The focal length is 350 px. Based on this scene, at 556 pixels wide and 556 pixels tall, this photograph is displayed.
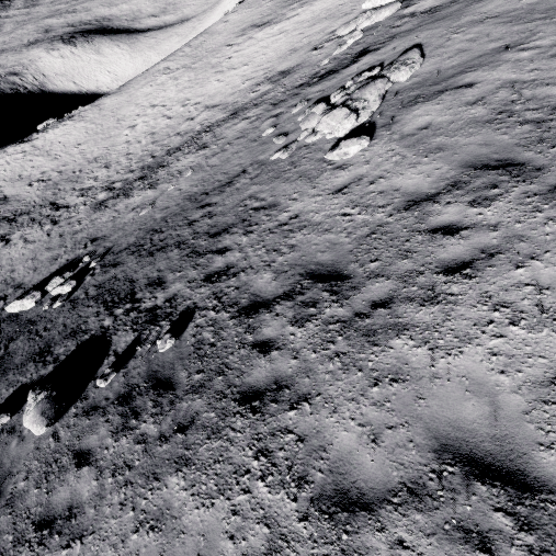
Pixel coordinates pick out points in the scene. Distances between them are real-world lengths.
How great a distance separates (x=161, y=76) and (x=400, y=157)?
38.2 meters

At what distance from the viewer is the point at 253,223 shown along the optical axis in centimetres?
1043

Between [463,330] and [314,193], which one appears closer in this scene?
[463,330]

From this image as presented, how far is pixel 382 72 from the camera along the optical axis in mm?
12606

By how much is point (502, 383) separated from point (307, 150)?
31.2 feet

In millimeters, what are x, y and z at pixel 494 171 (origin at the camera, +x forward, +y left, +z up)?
(7128, -4389, 2183)

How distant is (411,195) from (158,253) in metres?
8.66

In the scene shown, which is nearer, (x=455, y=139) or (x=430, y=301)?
(x=430, y=301)

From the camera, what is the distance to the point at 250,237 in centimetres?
994

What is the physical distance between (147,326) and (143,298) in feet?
4.70

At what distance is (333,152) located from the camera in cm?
1005

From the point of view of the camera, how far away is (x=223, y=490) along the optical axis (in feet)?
17.2

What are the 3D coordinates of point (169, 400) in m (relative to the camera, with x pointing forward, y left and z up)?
(7.01, 2.15, -2.40)

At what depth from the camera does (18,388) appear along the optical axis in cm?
1013

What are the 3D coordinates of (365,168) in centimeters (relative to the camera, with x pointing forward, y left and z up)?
(932, -235, 296)

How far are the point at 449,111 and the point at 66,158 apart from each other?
121 feet

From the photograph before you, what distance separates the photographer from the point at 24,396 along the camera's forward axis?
31.6 feet

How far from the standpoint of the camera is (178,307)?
9.26m

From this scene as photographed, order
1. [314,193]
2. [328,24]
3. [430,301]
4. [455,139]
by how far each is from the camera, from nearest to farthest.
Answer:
[430,301] < [455,139] < [314,193] < [328,24]

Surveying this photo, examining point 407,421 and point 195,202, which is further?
point 195,202

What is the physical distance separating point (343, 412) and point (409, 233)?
3.85 m

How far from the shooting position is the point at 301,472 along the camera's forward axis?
497cm

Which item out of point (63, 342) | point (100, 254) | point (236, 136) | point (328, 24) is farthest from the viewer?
point (328, 24)
